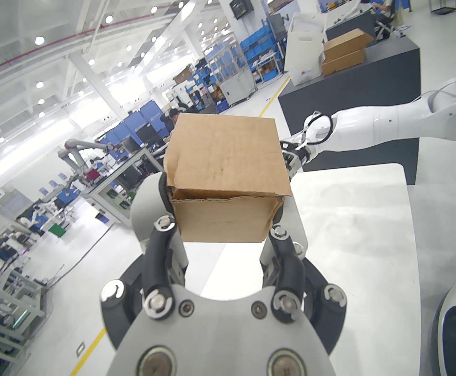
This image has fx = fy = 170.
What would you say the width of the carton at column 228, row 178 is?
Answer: 7.6 cm
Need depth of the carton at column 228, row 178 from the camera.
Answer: 10.4 cm
